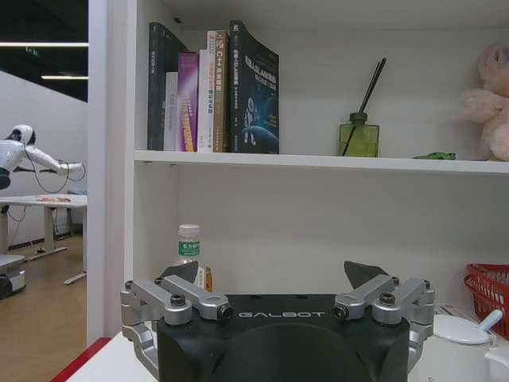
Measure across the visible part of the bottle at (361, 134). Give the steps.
Actual size ≈ 9.0 cm
Endpoints: (338, 133), (378, 135)
Apparent size = √((378 − 338)² + (135 − 133)²) = 40 px
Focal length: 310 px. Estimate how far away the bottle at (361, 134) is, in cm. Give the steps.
Distance from the camera = focal length × actual size ÷ apparent size = 310 × 9.0 ÷ 40 = 69.8 cm
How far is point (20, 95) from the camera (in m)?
4.09
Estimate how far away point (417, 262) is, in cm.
76.5
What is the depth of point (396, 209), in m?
0.76
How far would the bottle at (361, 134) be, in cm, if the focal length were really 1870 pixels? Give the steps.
Distance from the camera = focal length × actual size ÷ apparent size = 1870 × 9.0 ÷ 40 = 420.8 cm
